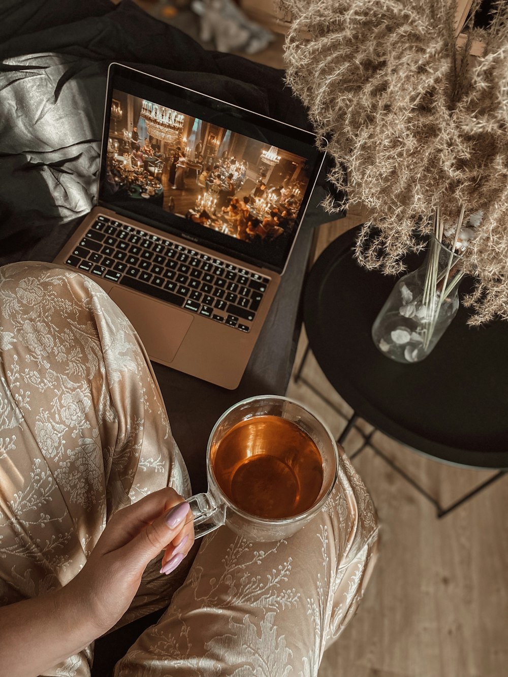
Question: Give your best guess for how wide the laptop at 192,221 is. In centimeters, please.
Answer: 28.6 centimeters

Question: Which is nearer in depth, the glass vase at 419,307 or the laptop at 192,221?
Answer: the glass vase

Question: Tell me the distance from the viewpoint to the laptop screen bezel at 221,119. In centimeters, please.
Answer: 79.2 centimeters

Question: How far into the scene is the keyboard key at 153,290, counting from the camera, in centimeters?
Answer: 88.3 centimeters

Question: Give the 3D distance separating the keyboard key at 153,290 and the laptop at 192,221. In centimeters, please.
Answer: 10.5 centimeters

